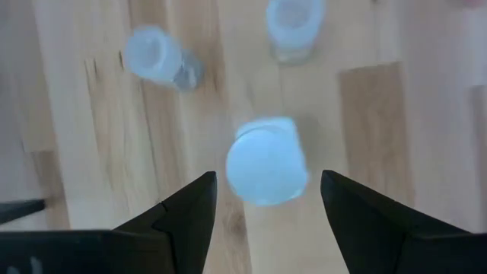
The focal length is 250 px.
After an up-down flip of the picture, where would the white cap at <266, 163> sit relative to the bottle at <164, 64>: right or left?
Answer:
right
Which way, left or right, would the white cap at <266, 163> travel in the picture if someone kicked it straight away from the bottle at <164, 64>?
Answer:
right
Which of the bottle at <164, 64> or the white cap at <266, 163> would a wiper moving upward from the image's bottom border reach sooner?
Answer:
the white cap
